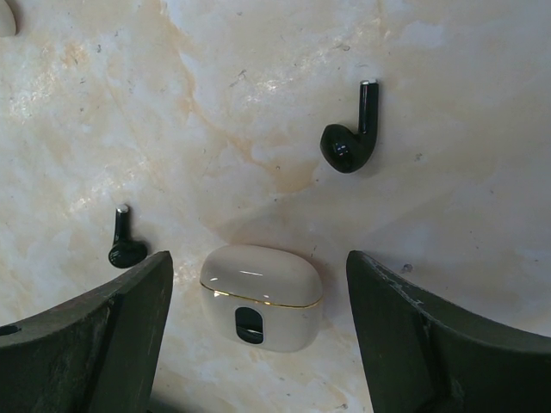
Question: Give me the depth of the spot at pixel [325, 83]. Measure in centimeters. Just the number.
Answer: 13.2

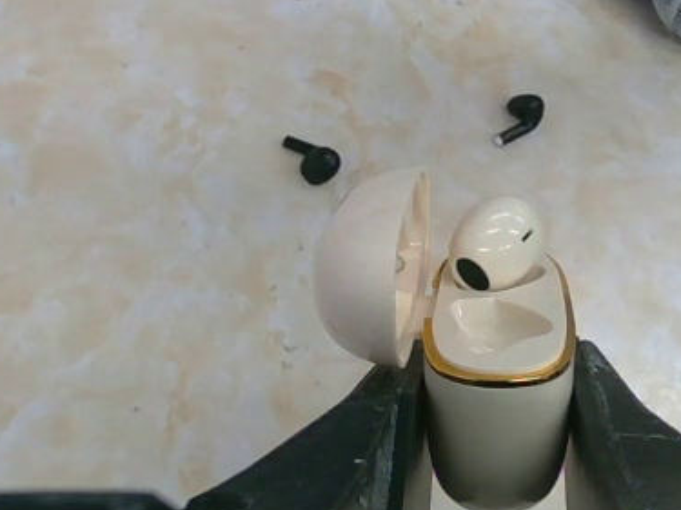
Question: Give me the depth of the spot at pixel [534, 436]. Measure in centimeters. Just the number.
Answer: 10.6

